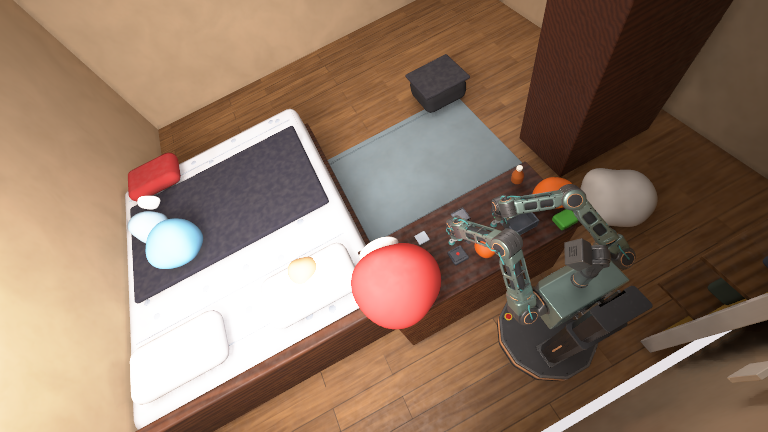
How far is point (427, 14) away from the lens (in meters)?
4.37

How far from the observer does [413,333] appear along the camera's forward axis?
2.15 metres

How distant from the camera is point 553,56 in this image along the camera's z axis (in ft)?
7.34

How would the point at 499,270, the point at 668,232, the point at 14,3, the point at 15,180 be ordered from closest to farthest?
1. the point at 499,270
2. the point at 15,180
3. the point at 668,232
4. the point at 14,3

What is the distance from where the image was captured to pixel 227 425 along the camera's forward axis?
8.030 ft

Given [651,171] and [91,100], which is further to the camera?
[91,100]

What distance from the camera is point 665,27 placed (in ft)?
6.15

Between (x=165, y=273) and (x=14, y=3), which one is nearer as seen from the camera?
(x=165, y=273)

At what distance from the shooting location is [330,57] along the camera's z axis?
4.36 metres

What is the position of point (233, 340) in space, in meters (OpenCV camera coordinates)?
(-0.969, 0.802, 2.158)

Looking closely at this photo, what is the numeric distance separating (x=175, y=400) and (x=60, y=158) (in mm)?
2040

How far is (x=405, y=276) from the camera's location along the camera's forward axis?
151.6cm

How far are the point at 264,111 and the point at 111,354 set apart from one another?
9.644ft

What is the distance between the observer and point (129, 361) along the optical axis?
7.330ft

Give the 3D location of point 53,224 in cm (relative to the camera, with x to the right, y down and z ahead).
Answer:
(-218.8, 5.6, 221.8)

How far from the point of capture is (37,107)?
8.553 ft

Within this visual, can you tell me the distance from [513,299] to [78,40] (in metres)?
4.63

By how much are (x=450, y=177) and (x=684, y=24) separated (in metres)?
1.76

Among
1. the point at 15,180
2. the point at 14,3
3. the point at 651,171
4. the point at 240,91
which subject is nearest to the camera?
the point at 15,180

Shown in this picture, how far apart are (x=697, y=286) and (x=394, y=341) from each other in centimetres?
184.7

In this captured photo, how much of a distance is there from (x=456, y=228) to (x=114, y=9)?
4.08 metres

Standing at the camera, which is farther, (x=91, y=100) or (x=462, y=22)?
(x=462, y=22)

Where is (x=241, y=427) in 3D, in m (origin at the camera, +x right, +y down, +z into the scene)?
(-1.030, 1.528, 2.421)
